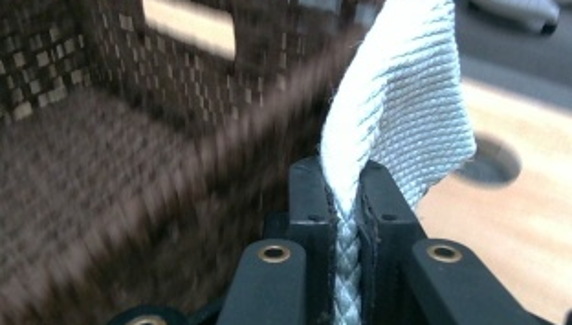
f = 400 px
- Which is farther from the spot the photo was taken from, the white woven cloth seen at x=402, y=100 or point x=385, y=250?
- the white woven cloth seen at x=402, y=100
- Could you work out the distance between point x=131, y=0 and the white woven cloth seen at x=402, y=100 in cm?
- around 18cm
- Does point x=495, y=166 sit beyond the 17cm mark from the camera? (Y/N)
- Y
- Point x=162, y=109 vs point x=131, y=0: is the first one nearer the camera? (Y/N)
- N
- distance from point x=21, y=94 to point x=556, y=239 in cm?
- around 33cm
